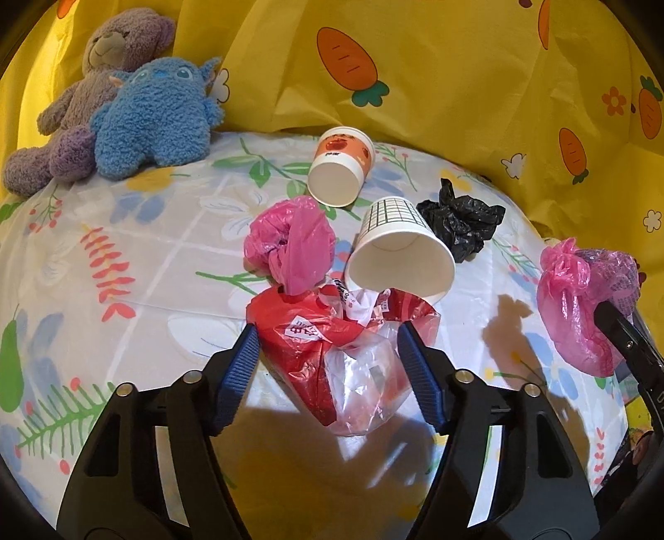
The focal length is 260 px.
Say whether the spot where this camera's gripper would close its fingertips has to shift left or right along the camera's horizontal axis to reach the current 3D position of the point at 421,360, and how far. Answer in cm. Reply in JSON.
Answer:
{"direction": "right", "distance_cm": 3.5}

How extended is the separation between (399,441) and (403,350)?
0.197ft

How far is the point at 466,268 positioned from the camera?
23.3cm

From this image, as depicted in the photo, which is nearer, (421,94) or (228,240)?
(228,240)

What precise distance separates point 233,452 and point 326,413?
5.3 centimetres

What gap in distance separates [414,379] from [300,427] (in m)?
0.065

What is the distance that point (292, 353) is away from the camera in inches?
3.97

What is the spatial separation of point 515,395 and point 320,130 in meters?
0.429

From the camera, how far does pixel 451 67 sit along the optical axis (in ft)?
0.890

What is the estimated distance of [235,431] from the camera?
100 mm

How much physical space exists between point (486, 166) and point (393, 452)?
0.482m

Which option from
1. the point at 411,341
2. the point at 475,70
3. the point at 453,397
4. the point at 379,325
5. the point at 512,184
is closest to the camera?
the point at 453,397

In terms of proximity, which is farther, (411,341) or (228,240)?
(228,240)

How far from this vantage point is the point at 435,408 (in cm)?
6.6

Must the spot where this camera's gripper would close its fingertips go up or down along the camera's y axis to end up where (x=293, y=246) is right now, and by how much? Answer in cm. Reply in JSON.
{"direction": "up", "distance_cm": 4.2}

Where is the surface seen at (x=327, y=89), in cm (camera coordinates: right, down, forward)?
(-0.3, -29.8, 35.5)

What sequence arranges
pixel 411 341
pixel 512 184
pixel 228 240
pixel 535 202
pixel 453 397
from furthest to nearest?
1. pixel 535 202
2. pixel 512 184
3. pixel 228 240
4. pixel 411 341
5. pixel 453 397

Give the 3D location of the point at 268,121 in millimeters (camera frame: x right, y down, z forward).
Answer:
(-87, -207, 316)

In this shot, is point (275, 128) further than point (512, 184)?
No

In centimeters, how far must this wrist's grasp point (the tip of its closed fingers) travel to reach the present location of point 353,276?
4.4

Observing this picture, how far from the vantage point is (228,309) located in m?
0.151

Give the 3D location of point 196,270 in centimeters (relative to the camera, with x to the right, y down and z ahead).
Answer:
(-9.6, 0.4, 16.6)

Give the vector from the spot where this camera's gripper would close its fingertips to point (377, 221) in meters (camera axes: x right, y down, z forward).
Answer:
(0.031, -0.063, 0.028)

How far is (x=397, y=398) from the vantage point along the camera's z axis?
0.341 ft

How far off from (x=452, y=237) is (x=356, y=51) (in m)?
0.346

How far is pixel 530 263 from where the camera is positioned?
27.3cm

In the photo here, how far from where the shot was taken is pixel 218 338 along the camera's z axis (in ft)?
0.445
